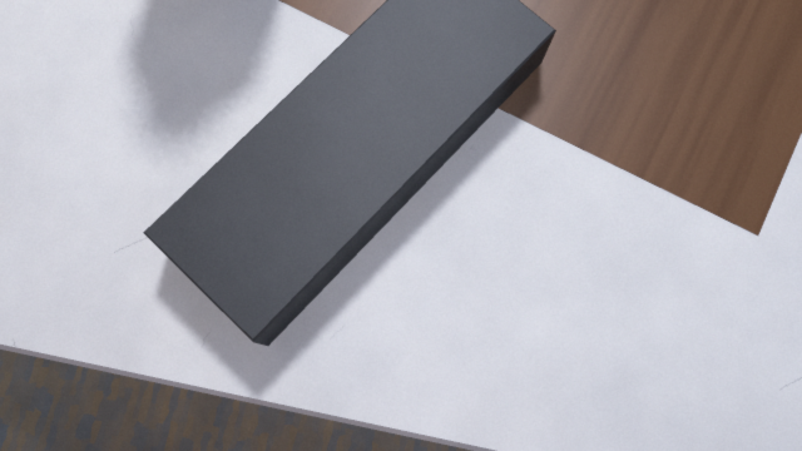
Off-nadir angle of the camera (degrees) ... 13°
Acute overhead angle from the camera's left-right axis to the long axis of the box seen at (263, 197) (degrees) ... 47°
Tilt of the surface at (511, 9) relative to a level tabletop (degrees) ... 0°
